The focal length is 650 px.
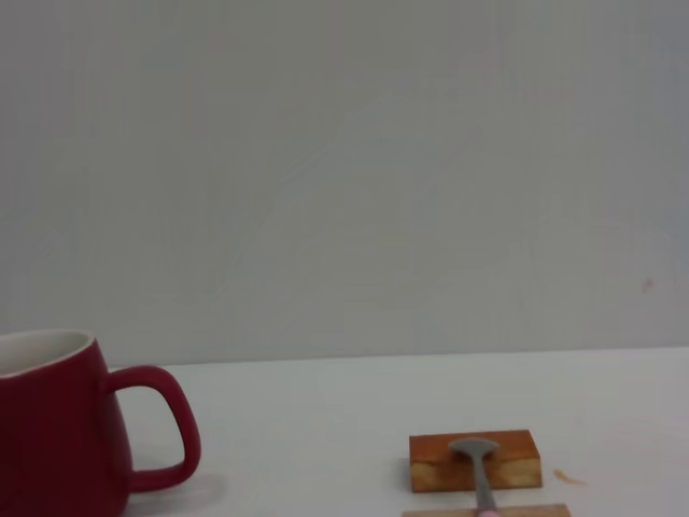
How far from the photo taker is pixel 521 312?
498 mm

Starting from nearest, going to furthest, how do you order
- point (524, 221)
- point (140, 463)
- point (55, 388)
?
point (55, 388) < point (140, 463) < point (524, 221)

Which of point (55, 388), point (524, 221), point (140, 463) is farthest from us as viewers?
point (524, 221)

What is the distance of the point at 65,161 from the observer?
1.682ft

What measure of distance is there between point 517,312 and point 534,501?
0.212m

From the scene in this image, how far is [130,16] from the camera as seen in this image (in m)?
0.478

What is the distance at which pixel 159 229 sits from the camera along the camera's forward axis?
1.689 ft

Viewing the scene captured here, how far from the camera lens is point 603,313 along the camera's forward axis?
1.615ft

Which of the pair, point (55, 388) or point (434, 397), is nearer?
point (55, 388)

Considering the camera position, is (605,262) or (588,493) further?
(605,262)

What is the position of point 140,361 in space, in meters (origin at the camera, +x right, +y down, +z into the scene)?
(-0.175, 0.084, 0.544)

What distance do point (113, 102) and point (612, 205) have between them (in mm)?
377

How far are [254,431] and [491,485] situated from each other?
155mm

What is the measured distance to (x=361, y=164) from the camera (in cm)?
48.4

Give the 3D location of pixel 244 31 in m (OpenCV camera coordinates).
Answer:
(-0.077, -0.164, 0.471)

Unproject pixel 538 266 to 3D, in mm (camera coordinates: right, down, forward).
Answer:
(140, 5, 489)

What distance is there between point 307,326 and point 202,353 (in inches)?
3.59

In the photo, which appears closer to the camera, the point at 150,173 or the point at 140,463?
the point at 140,463

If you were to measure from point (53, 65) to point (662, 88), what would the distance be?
1.453ft

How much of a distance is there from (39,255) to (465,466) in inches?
15.40

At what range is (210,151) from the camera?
49.5cm

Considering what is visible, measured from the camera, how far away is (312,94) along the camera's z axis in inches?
18.75

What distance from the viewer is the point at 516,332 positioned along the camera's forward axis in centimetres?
50.3
